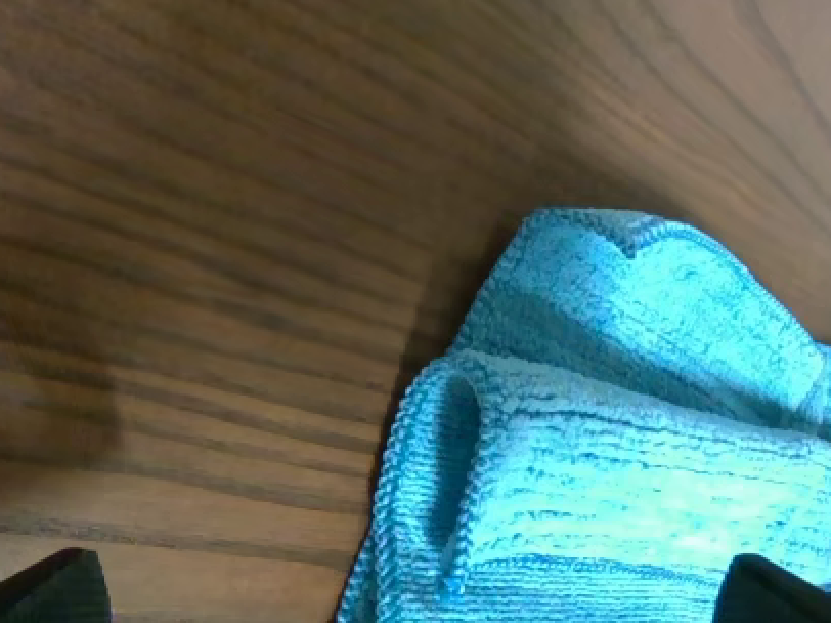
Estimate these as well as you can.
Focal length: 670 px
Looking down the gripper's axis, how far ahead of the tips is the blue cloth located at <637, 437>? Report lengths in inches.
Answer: About 2.4 inches along the axis.
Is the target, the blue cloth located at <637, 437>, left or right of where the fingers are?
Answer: Going by the photo, right.
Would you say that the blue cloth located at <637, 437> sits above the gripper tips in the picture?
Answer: Yes.
